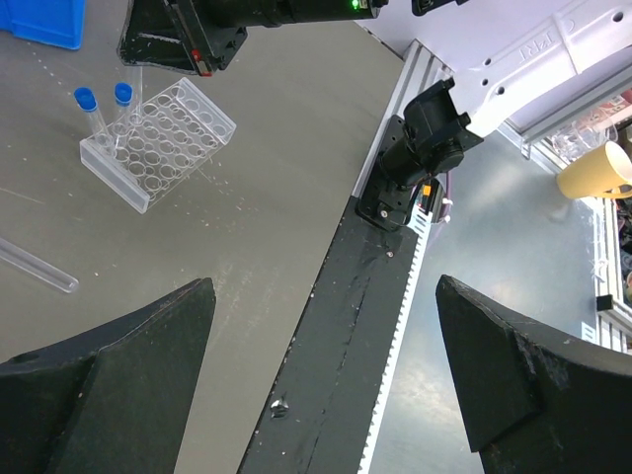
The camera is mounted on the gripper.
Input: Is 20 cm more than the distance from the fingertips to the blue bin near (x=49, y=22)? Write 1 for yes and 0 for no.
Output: 0
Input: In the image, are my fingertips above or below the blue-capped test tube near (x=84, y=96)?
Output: below
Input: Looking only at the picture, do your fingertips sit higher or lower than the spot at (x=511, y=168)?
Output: lower
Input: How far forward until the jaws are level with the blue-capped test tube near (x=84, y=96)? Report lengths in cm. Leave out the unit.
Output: 19.0
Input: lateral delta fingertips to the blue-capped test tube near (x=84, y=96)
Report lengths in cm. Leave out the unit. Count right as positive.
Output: -18.6
